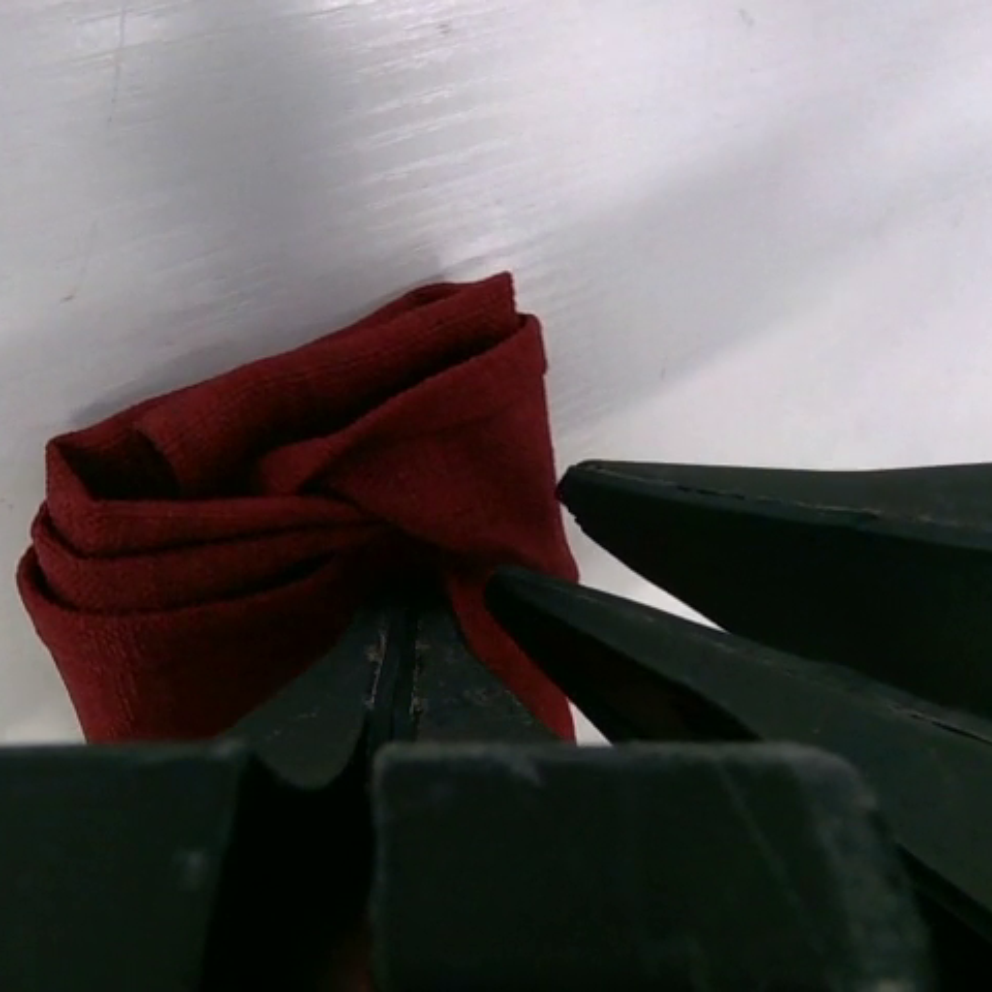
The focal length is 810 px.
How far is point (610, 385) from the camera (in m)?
0.164
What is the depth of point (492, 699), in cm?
9.0
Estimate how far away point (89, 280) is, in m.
0.109
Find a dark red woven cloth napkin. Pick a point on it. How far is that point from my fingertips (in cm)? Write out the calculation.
Where the fingertips would meet: at (410, 596), depth: about 14.9 cm
Dark red woven cloth napkin: at (218, 525), depth: about 11.3 cm
Forward = object depth - fingertip depth = 11.3 - 14.9 = -3.6 cm
Right of the fingertips: about -2.5 cm
Down from the fingertips: about -1.4 cm
Straight-line distance = sqrt(forward^2 + right^2 + down^2) = sqrt((-3.6)^2 + (-2.5)^2 + (-1.4)^2) = 4.6 cm
